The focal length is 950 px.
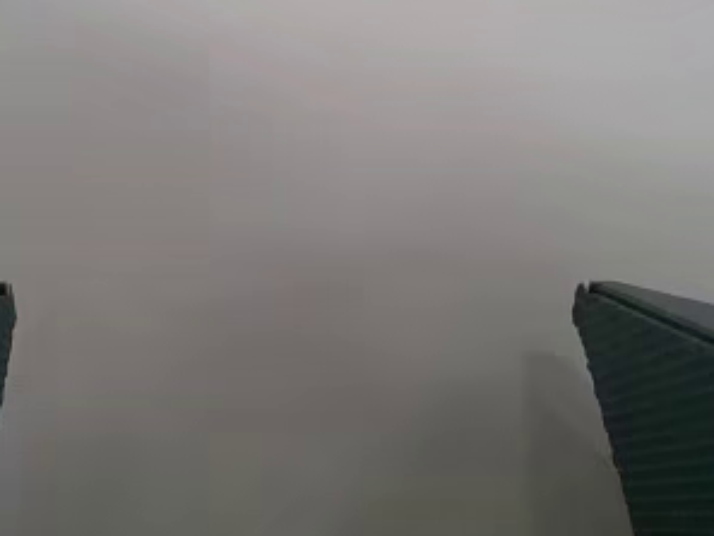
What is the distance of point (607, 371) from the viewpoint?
0.103 meters

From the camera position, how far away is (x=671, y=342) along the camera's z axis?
0.090m

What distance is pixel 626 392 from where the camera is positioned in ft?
0.325

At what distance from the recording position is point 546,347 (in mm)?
117

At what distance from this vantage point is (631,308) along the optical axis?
0.099 m

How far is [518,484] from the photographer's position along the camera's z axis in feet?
0.343

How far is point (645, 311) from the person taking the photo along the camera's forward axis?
97mm

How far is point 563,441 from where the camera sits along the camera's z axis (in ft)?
0.358

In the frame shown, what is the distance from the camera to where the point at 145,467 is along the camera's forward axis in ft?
0.327
